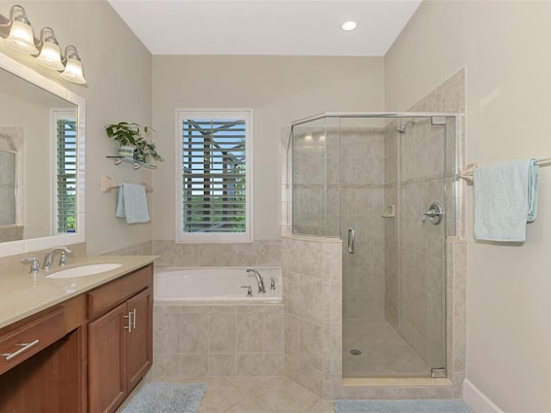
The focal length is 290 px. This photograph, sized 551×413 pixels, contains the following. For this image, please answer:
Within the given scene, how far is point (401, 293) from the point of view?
2.36m

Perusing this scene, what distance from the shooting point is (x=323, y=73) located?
3.21m

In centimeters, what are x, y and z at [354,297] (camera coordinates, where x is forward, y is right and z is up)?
(220, 60, -69)

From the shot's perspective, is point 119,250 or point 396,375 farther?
point 119,250

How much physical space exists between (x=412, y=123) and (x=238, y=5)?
5.54ft

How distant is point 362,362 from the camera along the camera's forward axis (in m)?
2.03

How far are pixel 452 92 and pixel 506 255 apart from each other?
113 centimetres

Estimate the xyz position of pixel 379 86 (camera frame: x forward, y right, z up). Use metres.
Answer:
(3.22, 1.16, 1.33)

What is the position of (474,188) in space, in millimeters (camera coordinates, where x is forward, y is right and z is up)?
(1584, 1093, 101)

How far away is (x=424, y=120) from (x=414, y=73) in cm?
71

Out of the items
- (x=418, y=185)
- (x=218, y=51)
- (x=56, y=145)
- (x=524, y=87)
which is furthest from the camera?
(x=218, y=51)

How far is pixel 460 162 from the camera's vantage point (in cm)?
189

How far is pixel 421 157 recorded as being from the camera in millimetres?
2184

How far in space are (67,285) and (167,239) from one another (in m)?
1.85

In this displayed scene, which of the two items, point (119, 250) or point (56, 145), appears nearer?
point (56, 145)

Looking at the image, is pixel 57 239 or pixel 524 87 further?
pixel 57 239

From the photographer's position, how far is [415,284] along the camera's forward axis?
225cm

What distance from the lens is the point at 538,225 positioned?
1.33m

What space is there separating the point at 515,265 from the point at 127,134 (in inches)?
111

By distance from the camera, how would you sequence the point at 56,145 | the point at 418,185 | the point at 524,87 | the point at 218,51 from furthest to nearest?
the point at 218,51 → the point at 418,185 → the point at 56,145 → the point at 524,87

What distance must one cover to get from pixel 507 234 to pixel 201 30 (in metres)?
2.86

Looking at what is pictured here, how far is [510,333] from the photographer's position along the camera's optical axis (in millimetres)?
1500

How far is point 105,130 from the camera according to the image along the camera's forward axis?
236 cm
